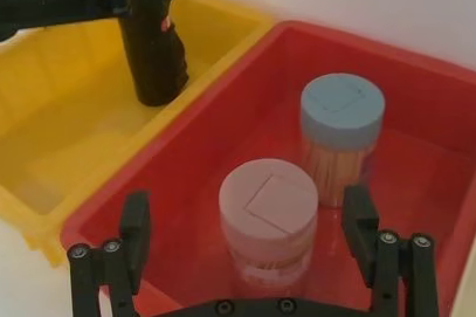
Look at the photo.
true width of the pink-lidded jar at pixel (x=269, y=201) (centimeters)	5
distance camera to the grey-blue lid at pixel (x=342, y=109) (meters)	0.27
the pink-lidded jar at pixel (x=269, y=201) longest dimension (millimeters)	65
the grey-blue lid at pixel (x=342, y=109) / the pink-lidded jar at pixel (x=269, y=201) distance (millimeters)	79
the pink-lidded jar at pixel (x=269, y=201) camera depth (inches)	9
